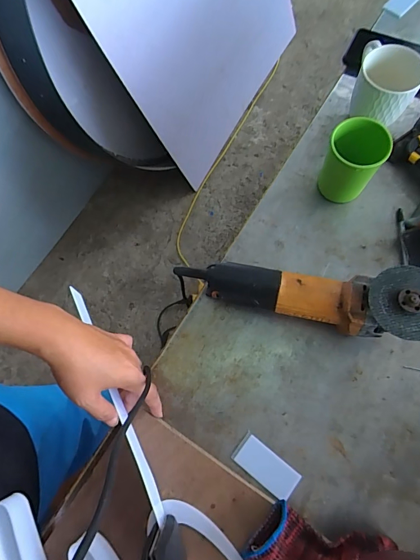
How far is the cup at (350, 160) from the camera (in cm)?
51.4
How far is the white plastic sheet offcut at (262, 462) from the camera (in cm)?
45.3
